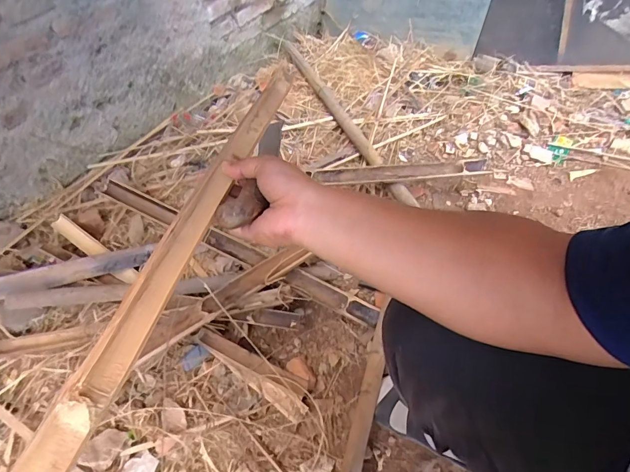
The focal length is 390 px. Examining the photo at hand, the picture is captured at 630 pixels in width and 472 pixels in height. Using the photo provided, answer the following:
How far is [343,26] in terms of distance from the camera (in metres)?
2.03

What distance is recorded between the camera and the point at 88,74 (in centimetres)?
129.3

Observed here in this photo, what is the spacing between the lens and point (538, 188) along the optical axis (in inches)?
47.16

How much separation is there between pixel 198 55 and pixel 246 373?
1263 millimetres

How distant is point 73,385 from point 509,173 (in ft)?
4.26

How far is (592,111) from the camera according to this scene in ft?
4.78

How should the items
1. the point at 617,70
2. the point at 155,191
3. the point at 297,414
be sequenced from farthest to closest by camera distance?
the point at 617,70 → the point at 155,191 → the point at 297,414

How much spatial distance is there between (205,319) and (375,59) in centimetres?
136.7

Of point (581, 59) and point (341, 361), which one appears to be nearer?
point (341, 361)

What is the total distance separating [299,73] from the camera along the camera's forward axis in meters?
1.64

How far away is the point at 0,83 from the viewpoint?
45.02 inches

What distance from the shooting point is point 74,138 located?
1.34m

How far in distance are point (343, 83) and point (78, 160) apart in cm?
98.1

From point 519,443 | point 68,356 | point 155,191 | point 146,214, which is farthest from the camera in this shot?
point 155,191

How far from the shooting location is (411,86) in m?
1.53

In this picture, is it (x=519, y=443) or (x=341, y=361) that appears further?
(x=341, y=361)

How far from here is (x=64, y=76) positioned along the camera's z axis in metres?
1.25

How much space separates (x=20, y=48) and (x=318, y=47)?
108.3 cm

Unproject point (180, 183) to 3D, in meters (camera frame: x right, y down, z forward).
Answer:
(-0.400, -0.157, 1.201)

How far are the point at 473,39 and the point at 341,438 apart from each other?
1947mm

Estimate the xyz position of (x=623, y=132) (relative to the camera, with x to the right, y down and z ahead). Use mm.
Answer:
(1144, -382, 1375)

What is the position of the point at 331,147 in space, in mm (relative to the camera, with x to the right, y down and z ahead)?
(61, -303, 1342)

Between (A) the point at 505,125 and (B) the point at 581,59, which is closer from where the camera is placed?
(A) the point at 505,125
